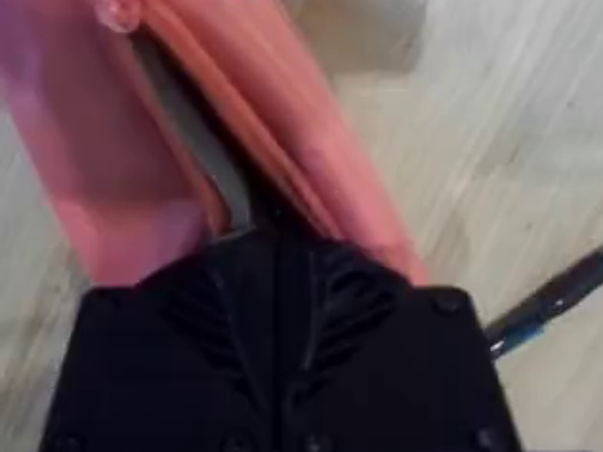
Operator: Tell me which of the spot at pixel (371,67) and the spot at pixel (407,370) sits nearer to the lens.
Robot: the spot at pixel (407,370)
Operator: Tell me which of the spot at pixel (237,401) and the spot at pixel (23,222) sits nearer to the lens.
Robot: the spot at pixel (237,401)
Operator: Tell me which of the spot at pixel (422,56) and the spot at pixel (317,224) sits nearer to the lens.
Robot: the spot at pixel (317,224)
Operator: Distance from camera to the spot at pixel (306,16): does it exceed 50 cm?
Robot: nope
Operator: Give an estimate of the distance between the spot at pixel (317,224) and the spot at pixel (371,67). (in cm)
Robot: 9.1 cm
Operator: How far is the spot at pixel (237,401) located from the spot at pixel (23,222)? (in cm)
Robot: 14.9 cm
